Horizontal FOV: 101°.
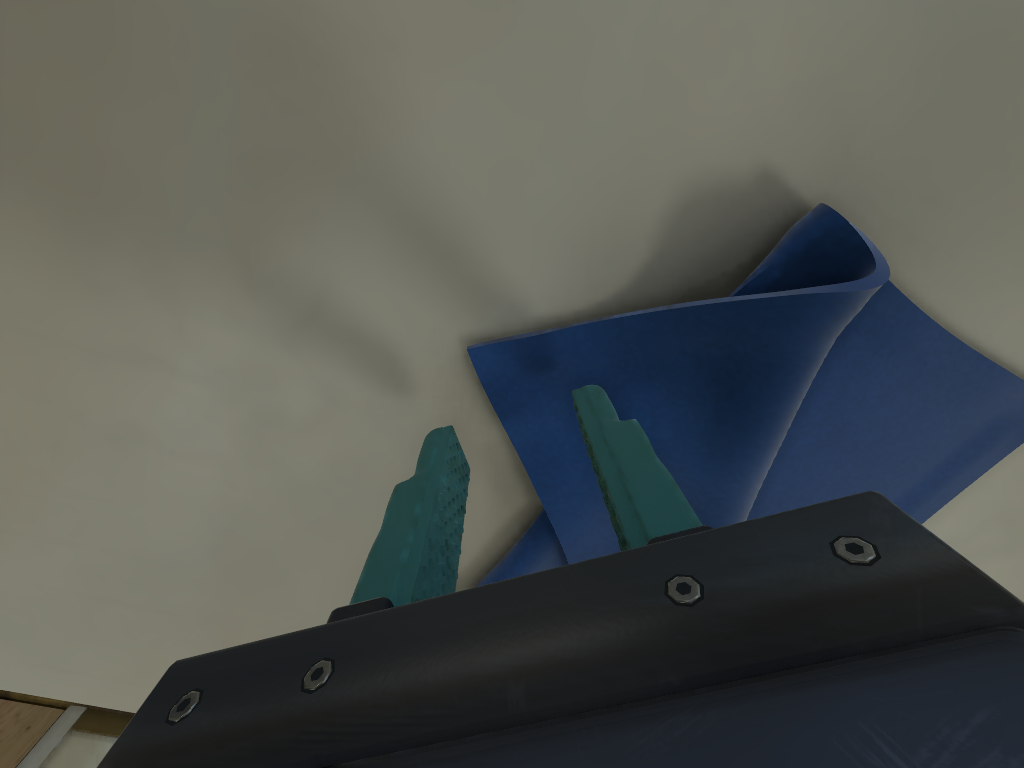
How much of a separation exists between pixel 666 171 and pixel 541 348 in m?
0.07

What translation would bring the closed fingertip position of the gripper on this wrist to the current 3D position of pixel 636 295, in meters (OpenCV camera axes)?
(0.044, -0.050, 0.009)

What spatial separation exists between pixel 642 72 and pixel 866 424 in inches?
6.50

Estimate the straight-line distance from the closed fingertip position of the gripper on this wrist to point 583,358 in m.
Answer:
0.04

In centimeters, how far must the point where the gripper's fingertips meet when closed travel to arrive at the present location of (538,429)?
2.5

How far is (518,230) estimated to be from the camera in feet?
0.49

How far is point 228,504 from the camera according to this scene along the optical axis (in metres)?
0.19

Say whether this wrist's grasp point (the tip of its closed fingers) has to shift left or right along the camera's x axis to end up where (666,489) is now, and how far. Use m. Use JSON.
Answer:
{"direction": "right", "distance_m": 0.030}

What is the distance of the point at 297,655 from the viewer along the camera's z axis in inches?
2.46

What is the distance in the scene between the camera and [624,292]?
0.524 feet

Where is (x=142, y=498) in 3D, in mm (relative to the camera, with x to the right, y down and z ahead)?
(-166, 51, 191)

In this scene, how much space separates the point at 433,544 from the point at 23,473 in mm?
211

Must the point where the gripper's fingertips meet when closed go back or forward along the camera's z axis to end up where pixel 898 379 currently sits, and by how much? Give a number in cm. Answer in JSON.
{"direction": "forward", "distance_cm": 2.0}

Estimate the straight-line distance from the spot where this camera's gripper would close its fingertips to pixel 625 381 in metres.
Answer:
0.05

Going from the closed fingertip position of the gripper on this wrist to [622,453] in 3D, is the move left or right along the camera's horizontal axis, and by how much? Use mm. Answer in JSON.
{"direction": "right", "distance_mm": 24}

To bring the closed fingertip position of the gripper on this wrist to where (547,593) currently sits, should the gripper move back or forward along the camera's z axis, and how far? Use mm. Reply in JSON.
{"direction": "back", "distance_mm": 93}

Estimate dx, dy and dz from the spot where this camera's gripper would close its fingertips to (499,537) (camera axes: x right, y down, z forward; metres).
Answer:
(-0.008, 0.057, 0.053)

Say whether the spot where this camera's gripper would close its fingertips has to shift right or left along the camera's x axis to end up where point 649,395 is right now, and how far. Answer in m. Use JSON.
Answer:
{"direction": "right", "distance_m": 0.050}

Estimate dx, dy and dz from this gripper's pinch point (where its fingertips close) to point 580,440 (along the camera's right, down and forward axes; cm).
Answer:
(2.6, 0.6, 2.3)

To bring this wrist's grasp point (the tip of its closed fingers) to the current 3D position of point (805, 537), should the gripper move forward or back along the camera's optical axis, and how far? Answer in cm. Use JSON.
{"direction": "back", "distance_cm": 9.7}
